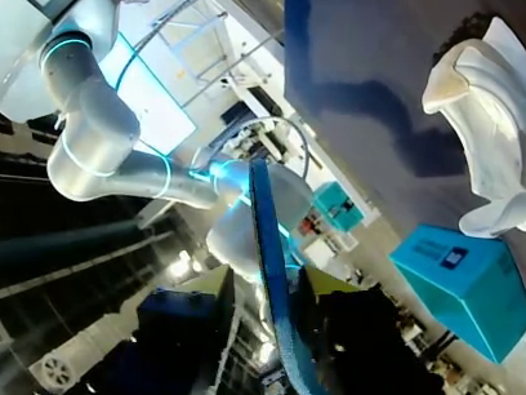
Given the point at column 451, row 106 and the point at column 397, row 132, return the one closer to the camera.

That would be the point at column 451, row 106.

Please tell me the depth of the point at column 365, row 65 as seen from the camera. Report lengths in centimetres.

About 41.4 cm.

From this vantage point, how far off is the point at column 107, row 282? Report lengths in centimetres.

Around 553.7 cm.

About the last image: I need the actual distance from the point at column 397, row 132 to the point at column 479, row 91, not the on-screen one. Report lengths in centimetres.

Somewhere around 35.5 cm.

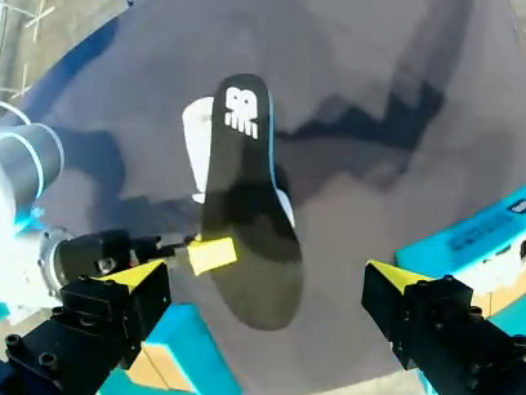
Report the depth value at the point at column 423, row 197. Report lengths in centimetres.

Approximately 42.3 cm.

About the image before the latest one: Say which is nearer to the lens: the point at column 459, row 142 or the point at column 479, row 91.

Pretty sure it's the point at column 479, row 91.

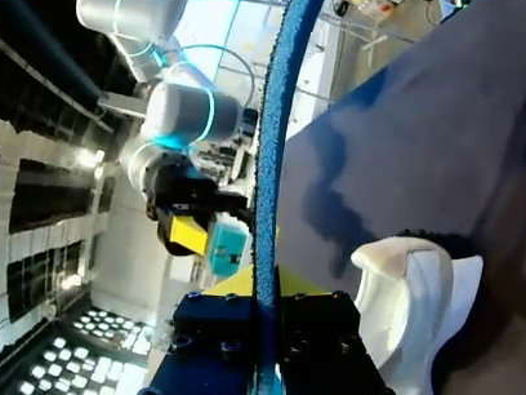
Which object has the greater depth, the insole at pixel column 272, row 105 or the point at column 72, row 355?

The point at column 72, row 355 is further away.

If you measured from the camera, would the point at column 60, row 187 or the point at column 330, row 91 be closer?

The point at column 330, row 91 is closer to the camera.

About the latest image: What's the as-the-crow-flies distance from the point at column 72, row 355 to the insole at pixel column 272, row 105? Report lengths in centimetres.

Somewhere around 863.4 cm.

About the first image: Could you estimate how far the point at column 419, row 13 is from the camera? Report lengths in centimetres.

Its depth is about 22.5 cm.

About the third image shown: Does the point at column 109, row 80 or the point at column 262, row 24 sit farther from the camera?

The point at column 109, row 80 is further away.

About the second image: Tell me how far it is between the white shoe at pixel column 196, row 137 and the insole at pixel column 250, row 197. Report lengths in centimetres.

About 18.6 cm apart.

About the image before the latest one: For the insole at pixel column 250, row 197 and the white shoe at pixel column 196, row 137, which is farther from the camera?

the white shoe

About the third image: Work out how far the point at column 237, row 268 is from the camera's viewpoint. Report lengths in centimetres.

Roughly 158.5 cm.

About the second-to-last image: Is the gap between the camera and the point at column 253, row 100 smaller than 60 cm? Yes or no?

yes

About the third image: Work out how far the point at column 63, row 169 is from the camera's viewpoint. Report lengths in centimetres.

The point at column 63, row 169 sits about 555.5 cm away.

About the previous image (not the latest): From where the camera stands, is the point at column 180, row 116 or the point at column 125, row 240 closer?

The point at column 125, row 240 is closest.

